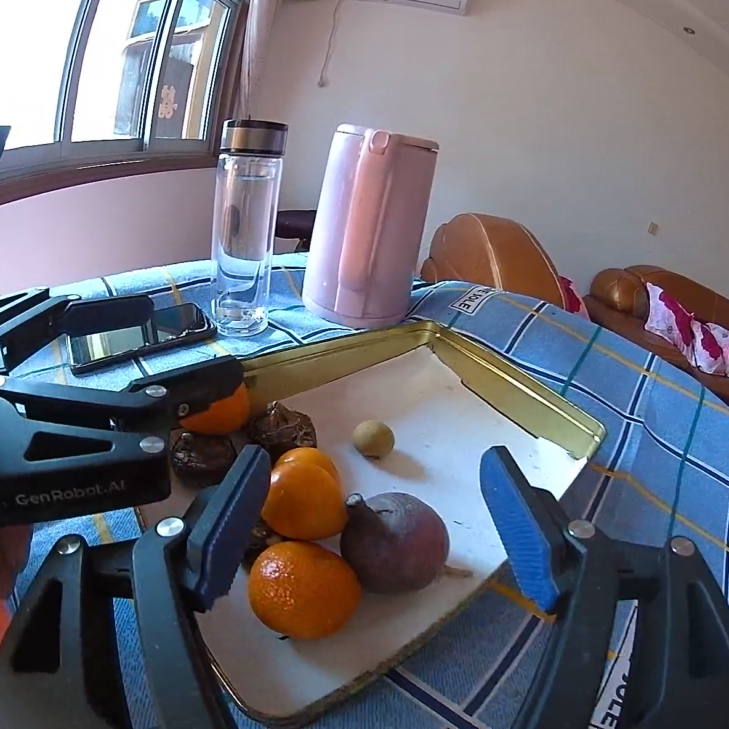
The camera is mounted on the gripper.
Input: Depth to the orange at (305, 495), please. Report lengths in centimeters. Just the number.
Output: 14.9
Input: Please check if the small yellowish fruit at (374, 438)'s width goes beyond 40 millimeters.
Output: Nope
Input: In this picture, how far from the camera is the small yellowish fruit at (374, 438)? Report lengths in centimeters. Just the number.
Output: 23.9
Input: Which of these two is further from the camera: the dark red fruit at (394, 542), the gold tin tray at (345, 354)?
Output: gold tin tray
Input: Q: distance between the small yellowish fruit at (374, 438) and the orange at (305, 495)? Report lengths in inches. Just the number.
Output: 3.7
